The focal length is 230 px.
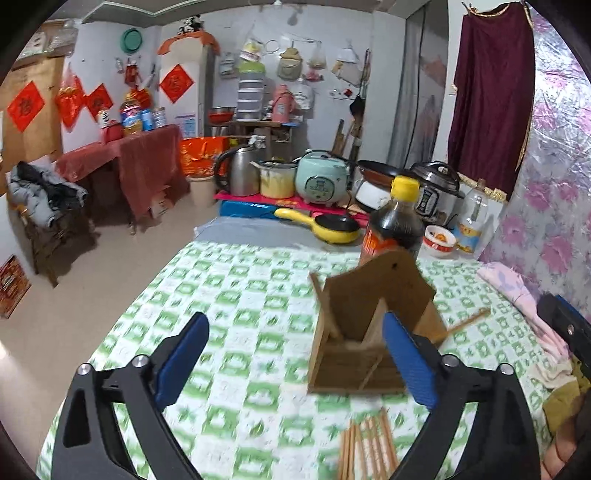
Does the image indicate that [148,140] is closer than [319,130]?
Yes

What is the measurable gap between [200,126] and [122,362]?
228.2 cm

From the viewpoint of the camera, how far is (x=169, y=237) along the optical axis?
148.9 centimetres

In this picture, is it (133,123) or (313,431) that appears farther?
(133,123)

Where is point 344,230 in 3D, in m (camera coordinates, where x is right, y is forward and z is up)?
(0.142, 0.662, 0.062)

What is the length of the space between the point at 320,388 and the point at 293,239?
0.48m

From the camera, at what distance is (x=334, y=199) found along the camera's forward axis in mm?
902

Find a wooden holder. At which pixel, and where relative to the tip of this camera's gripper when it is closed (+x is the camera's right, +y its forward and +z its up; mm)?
(364, 332), offset (88, 146, -72)

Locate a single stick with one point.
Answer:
(469, 321)

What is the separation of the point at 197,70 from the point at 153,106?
816 mm

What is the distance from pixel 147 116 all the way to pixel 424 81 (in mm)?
2504

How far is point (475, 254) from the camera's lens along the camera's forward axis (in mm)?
658

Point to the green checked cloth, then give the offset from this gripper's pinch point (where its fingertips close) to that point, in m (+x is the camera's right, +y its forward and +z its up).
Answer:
[236, 295], offset (-0.116, 0.291, -0.050)

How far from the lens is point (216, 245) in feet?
1.95

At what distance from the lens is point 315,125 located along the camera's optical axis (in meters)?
2.09

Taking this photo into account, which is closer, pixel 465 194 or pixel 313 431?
pixel 313 431

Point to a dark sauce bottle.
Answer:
(397,221)

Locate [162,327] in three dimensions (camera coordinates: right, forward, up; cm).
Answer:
(-22.8, 32.2, -12.9)

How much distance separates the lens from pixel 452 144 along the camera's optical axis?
0.82m

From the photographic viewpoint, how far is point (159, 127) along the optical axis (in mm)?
1407

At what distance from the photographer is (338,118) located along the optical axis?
2.02 meters
